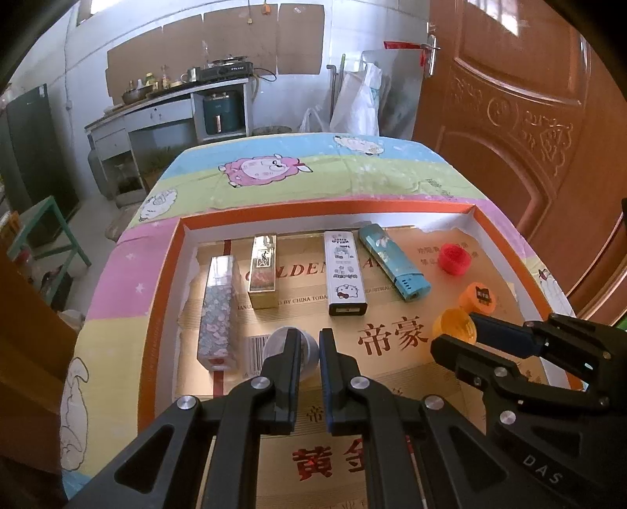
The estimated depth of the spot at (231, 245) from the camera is 201 mm.
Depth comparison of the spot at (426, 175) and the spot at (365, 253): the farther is the spot at (426, 175).
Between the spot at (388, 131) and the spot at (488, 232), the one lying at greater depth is the spot at (388, 131).
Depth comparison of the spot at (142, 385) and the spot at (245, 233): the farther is the spot at (245, 233).
